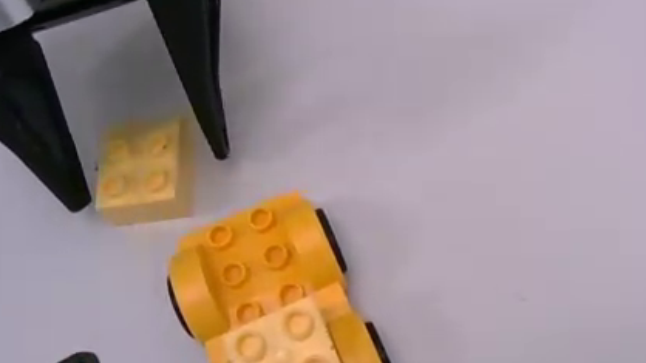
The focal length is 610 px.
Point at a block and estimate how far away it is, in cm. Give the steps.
Pixel: (147, 159)
Opposite edges: (144, 124), (144, 221)
Apparent size = 221 - 124 = 97 px
Actual size: about 4.1 cm
Depth = focal length * actual size / apparent size = 610 * 4.1 / 97 = 25.8 cm
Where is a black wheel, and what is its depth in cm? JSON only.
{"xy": [371, 329], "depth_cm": 20.8}
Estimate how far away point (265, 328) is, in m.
0.19
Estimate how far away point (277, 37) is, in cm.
29.5
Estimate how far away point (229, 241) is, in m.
0.22
